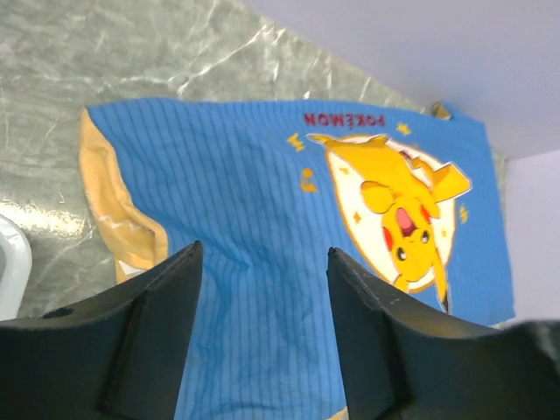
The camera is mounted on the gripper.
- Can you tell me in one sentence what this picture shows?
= A black two-fingered gripper is over a blue Pokemon cloth with a yellow Pikachu on it, spread on a grey marbled surface.
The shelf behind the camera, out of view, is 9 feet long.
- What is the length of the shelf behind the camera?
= 9 feet
- the spot at column 360, row 63 further from lens than the spot at column 325, row 233
= yes
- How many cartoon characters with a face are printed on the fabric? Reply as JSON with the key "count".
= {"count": 1}
- Find the real distance, not the image one, between the spot at column 73, row 332 and the blue cloth located at column 254, row 184. (in cm) Round it. Just the number.
= 33
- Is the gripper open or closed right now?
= It is open.
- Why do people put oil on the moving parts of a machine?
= Oil reduces friction, so the parts move smoothly and wear out more slowly.
- Depth-wise, which is further back, the spot at column 73, row 332 or the spot at column 42, row 184?
= spot at column 42, row 184
